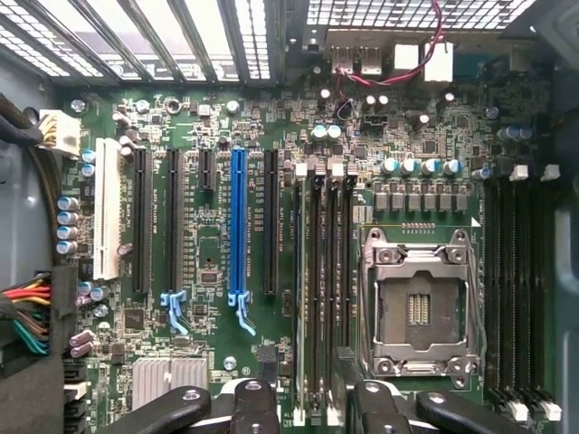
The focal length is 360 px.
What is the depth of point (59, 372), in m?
0.20
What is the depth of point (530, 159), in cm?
23.5
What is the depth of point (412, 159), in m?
0.23
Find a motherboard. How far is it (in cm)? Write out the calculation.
Location: (251, 234)
Endpoints: (68, 263), (547, 247)
Size in pixels = √((547 - 68)² + (263 - 247)²) = 479 px
Actual size ≈ 31.3 cm
Distance = focal length × actual size / size in pixels = 360 × 31.3 / 479 = 23.5 cm
